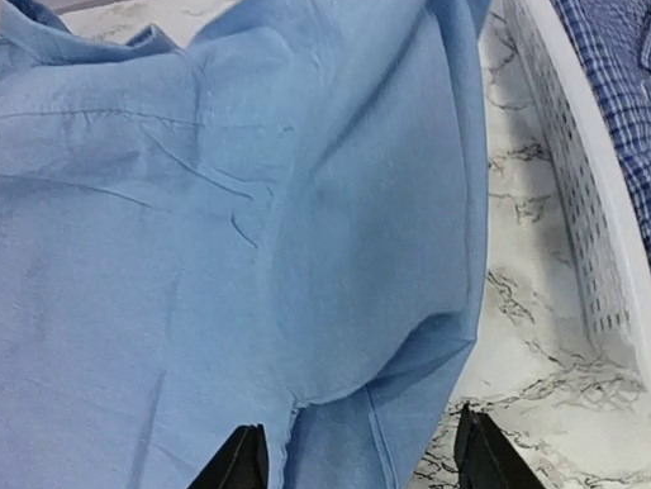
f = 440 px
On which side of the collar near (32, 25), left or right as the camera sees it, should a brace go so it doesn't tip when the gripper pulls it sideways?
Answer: Right
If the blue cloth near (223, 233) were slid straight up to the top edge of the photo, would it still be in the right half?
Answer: No
